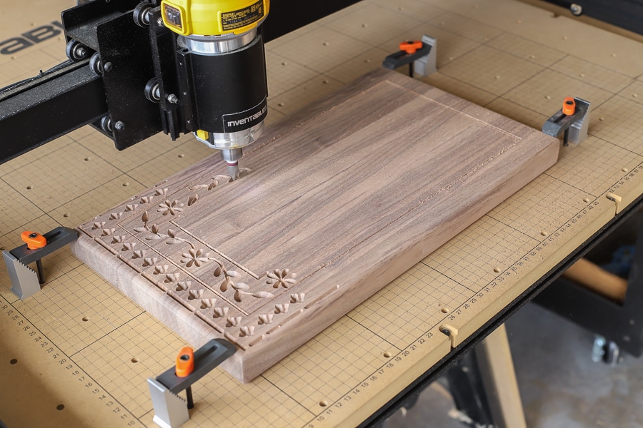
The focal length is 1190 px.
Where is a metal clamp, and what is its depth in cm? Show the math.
Pixel: (416, 58)
Edge pixels: (382, 65), (436, 53)
Size in pixels = sqrt((436 - 382)^2 + (65 - 53)^2) = 55 px
Actual size ≈ 7.5 cm
Distance from the camera = focal length * actual size / size in pixels = 1190 * 7.5 / 55 = 162.3 cm
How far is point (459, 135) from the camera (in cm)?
142.6
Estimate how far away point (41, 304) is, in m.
1.28
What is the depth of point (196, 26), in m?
1.16
